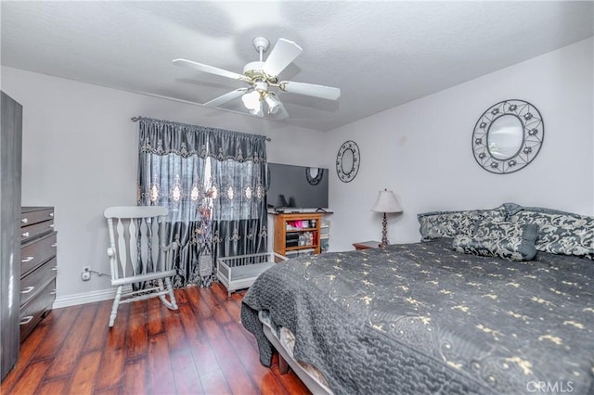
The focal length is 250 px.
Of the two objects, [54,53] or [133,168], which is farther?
[133,168]

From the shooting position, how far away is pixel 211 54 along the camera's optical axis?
2223 mm

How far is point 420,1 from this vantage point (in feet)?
5.27

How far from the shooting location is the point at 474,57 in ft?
7.29

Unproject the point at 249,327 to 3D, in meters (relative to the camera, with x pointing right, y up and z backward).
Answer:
(-0.35, -0.97, -1.88)

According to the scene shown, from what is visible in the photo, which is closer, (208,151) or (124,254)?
(124,254)

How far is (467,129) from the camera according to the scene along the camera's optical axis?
266 centimetres

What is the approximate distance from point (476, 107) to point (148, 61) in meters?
3.26

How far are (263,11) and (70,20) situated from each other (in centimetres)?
141

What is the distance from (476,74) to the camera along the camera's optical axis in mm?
2529

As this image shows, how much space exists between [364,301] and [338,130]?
3.73 metres

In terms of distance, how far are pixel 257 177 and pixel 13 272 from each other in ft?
8.65

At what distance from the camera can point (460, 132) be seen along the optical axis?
2.72 m

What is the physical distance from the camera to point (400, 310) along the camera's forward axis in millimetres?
1013

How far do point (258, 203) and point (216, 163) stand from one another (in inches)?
33.3

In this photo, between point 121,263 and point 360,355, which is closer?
point 360,355

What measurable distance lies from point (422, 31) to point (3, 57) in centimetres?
367

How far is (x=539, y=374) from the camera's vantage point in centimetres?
65

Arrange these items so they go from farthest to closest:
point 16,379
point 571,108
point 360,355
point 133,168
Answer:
point 133,168
point 571,108
point 16,379
point 360,355

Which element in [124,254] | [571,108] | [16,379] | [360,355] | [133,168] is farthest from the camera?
[133,168]

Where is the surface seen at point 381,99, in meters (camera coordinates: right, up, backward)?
(1.07, 1.23, -3.19)

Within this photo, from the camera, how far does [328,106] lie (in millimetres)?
3434

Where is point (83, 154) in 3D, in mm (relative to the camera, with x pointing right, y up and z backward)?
(-2384, 481, -2820)
